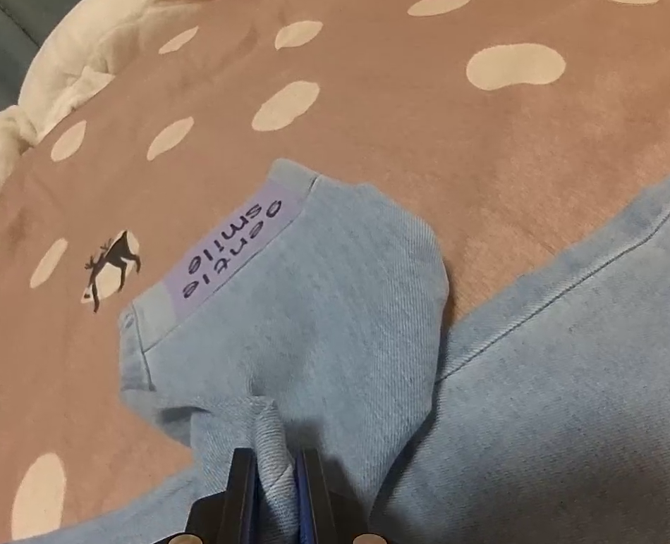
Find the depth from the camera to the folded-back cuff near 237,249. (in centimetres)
roughly 22.9 cm

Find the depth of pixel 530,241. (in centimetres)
roughly 15.5 cm

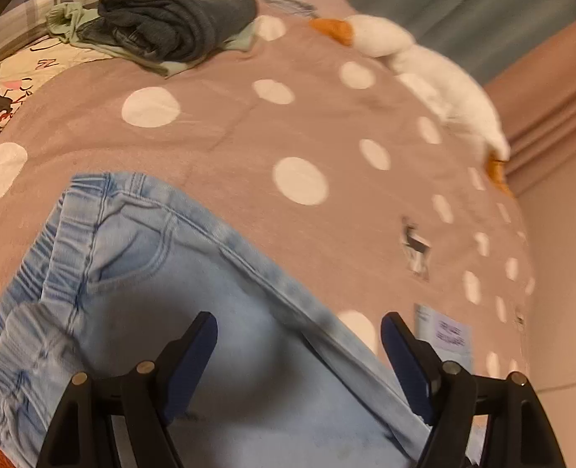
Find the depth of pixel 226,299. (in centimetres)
roughly 17.9 cm

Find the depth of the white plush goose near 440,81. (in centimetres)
roughly 52.4 cm

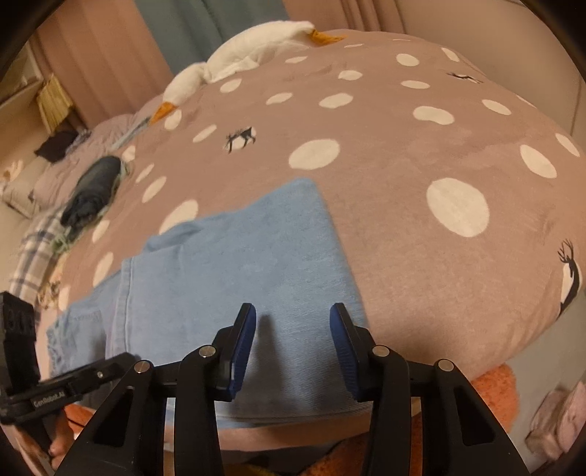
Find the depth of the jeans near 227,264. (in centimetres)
roughly 17.4 cm

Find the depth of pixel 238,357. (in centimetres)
roughly 7.6 cm

